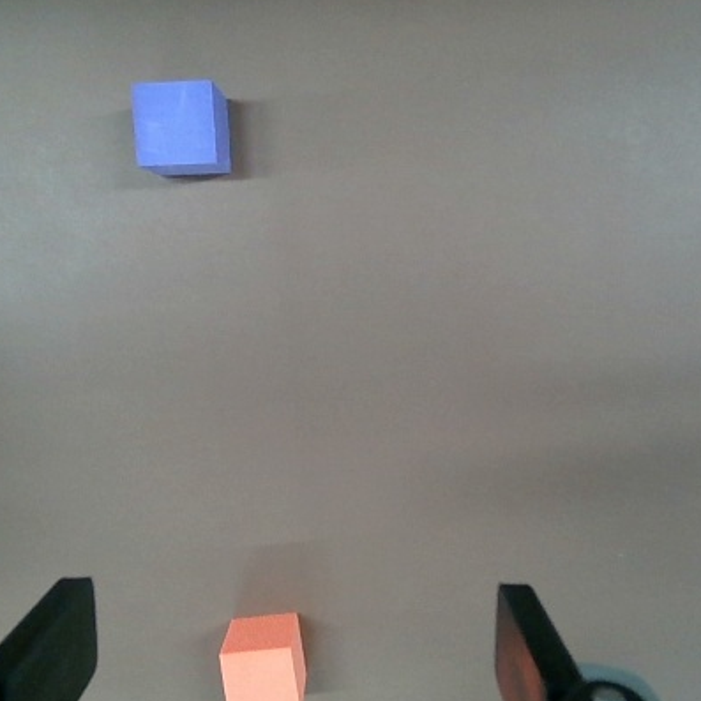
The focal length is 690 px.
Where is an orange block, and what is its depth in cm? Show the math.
Position in the image: (262, 652)
Endpoints: (223, 672), (303, 664)
Size in the image = √((303 − 223)² + (672 − 664)²) = 80 px
Real size ≈ 6.8 cm
Distance from the camera = focal length × real size / size in the image = 690 × 6.8 / 80 = 58.6 cm
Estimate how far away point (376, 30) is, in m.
0.55
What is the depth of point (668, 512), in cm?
60.2
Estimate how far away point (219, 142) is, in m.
0.52
